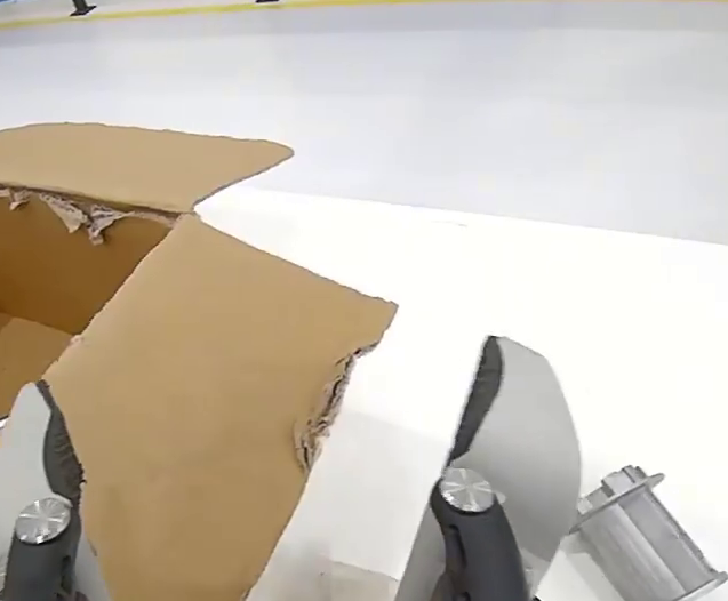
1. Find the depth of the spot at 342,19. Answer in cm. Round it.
267 centimetres
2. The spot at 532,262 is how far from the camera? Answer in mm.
460 millimetres
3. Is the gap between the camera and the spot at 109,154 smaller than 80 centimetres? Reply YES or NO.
YES
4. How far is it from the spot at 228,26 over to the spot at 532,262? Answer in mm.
2872 millimetres
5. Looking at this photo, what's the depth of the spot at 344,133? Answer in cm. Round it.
198 centimetres
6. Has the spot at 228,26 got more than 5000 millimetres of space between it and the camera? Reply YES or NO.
NO
